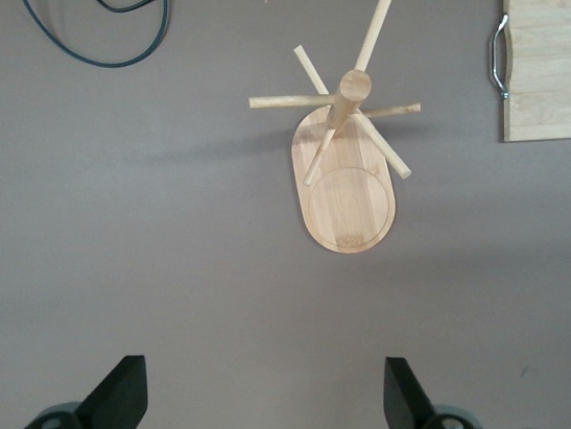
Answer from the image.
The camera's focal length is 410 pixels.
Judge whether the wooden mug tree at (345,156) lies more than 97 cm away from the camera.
Nope

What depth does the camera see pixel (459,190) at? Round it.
60 cm

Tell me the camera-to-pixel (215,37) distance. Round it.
60 cm

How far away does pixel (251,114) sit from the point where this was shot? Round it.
60 cm

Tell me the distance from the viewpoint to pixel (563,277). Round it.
60 cm

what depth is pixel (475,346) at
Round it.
62 cm

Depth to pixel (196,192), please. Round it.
61 cm

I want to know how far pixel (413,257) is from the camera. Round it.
61 cm

